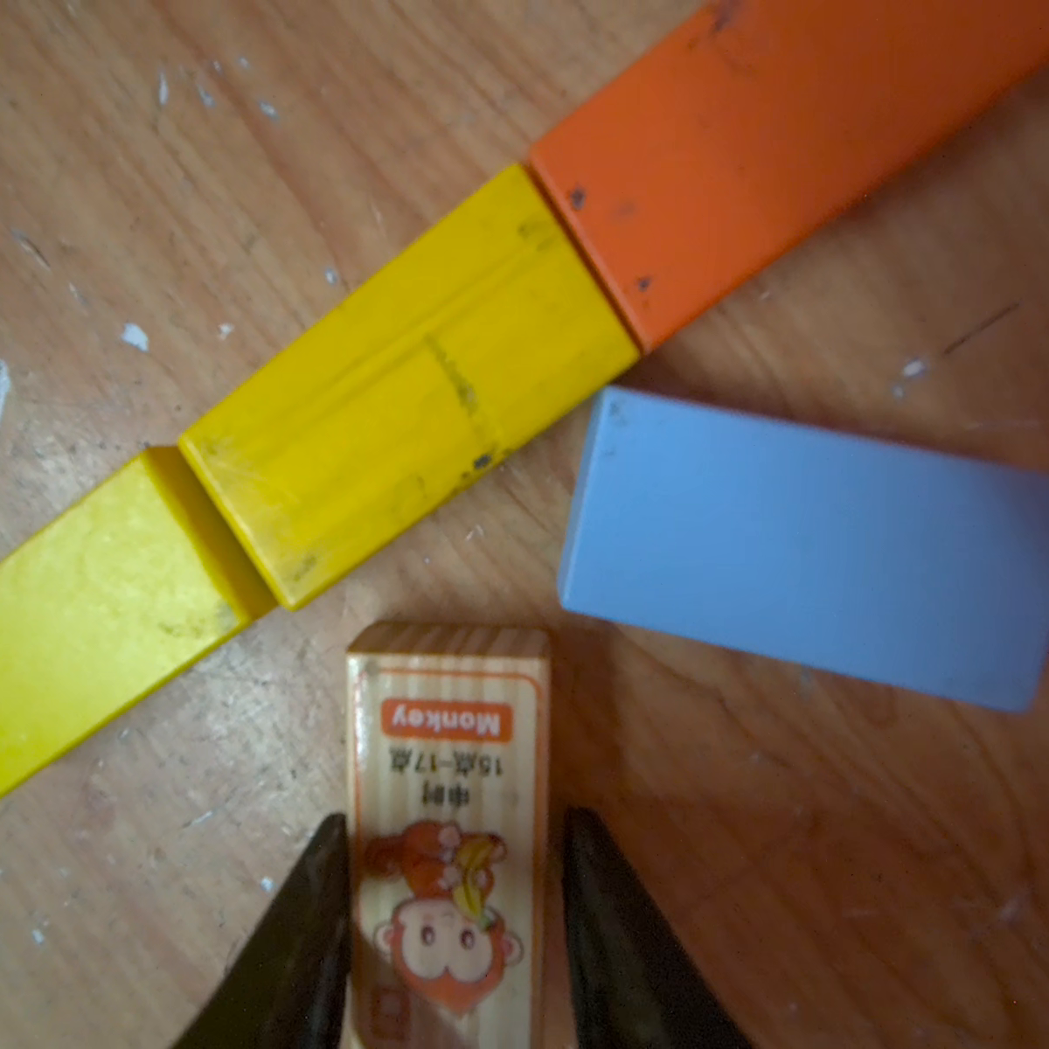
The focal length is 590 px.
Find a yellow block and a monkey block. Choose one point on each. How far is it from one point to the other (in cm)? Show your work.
Yellow block: pixel (482, 336), depth ≈ 7.9 cm
Monkey block: pixel (447, 686), depth ≈ 8.1 cm
Difference across the image ≈ 4.5 cm
Depth difference = 8.1 - 7.9 = 0.2 cm
Distance = √(difference across the image² + depth difference²) = √(4.5² + 0.2²) = 4.5 cm
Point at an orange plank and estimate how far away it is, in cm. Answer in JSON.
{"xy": [779, 107], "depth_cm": 7.1}
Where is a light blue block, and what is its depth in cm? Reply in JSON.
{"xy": [831, 552], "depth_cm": 7.6}
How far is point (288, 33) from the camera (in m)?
0.092
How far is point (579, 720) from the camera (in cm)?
9.6
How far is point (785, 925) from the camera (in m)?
0.096
